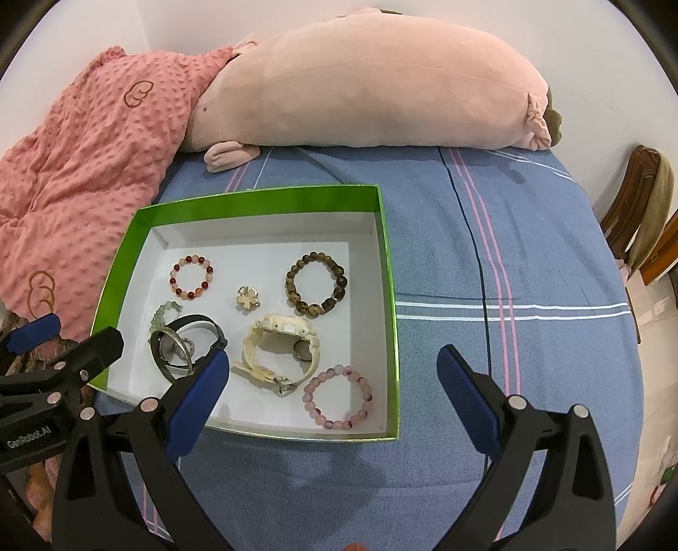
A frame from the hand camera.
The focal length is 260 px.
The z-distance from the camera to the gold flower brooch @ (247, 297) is two hundred forty-two millimetres.
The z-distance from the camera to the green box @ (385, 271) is one hundred ninety-seven millimetres.
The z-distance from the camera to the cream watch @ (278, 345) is two hundred thirty-two millimetres.
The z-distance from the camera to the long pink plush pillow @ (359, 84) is two hundred seventy-three millimetres.
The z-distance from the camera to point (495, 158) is three hundred sixty-four millimetres.
